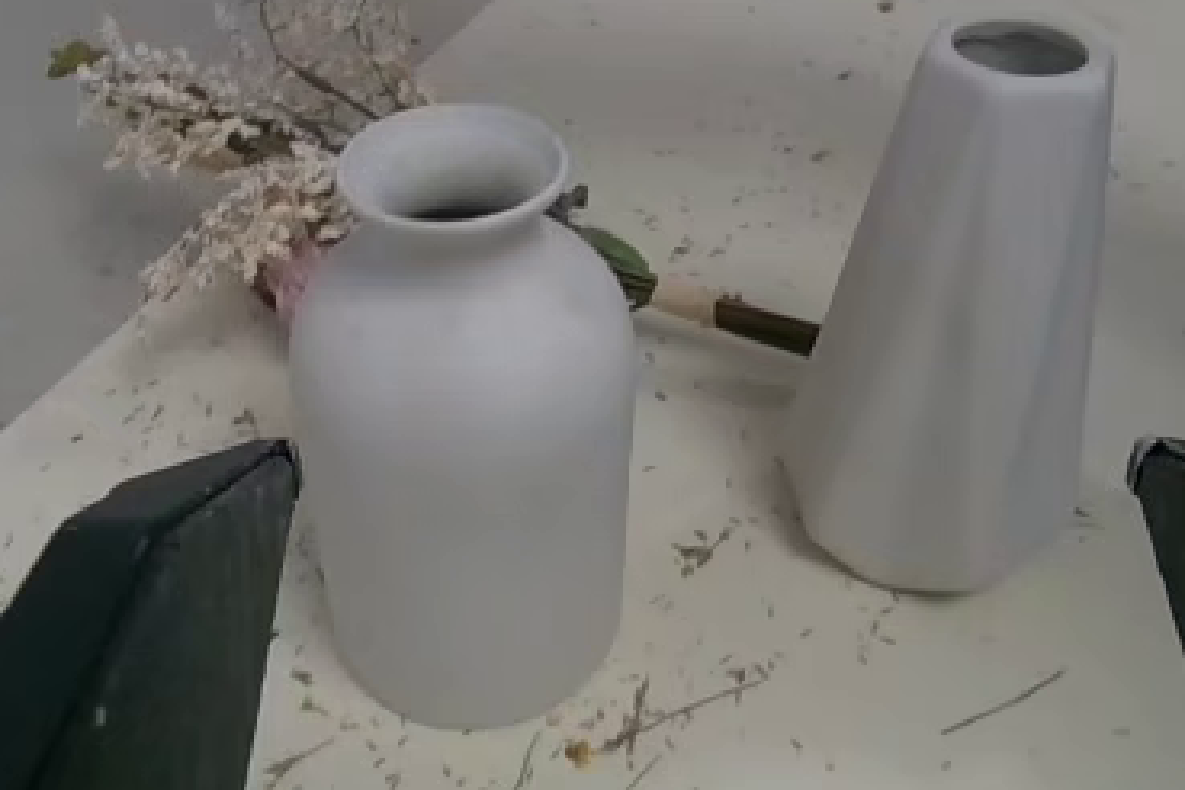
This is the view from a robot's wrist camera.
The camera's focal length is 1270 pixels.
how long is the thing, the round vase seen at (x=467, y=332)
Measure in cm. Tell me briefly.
Around 13.9 cm long.
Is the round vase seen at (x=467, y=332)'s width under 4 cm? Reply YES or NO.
NO
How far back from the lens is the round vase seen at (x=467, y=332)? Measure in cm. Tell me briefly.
About 23.4 cm.
